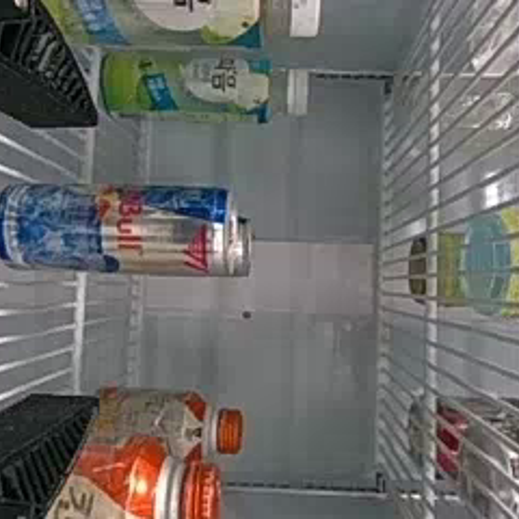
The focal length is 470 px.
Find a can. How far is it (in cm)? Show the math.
Pixel: (128, 230)
Edge pixels: (113, 270), (115, 186)
Span in the image = sqrt((115 - 113)**2 + (270 - 186)**2) = 84 px
Physical span ~ 4.7 cm
Depth = focal length * physical span / span in the image = 470 * 4.7 / 84 = 26.3 cm
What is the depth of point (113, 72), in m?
0.390
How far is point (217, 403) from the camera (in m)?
0.550
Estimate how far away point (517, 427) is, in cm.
26.3
